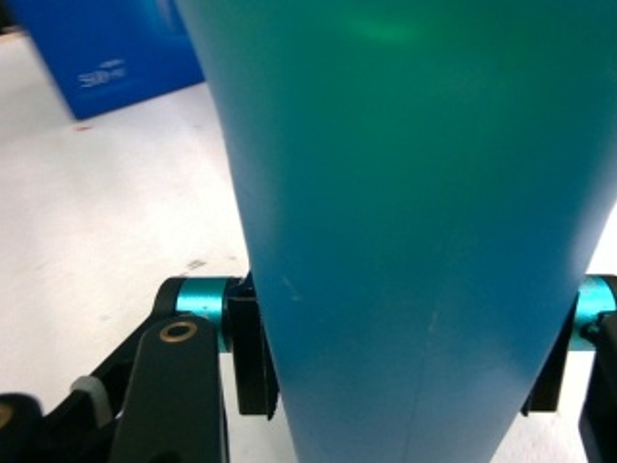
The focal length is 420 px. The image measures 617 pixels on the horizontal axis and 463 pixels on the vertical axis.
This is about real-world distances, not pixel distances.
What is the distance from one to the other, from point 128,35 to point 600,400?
1.252 feet

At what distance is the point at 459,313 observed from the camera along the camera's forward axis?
5.6 cm

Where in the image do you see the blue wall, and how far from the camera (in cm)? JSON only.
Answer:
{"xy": [413, 240], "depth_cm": 4.9}

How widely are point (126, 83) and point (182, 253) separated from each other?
19.1 cm

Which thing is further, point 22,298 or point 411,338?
point 22,298

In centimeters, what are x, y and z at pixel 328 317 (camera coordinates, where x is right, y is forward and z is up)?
(0.3, 6.1, -1.2)

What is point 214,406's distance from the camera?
0.055 meters

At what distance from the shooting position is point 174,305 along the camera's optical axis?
8.5cm

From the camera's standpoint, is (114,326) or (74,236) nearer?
(114,326)

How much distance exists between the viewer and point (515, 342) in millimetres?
63

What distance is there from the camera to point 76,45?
328mm

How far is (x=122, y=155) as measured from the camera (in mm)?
326

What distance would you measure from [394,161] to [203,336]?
0.044m

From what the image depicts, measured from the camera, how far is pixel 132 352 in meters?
0.076

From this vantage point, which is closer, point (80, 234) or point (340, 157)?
point (340, 157)

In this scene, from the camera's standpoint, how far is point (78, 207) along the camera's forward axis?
0.289m

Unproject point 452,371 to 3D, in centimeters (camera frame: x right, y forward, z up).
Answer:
(2.3, 6.4, -2.2)

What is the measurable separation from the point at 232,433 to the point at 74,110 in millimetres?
297
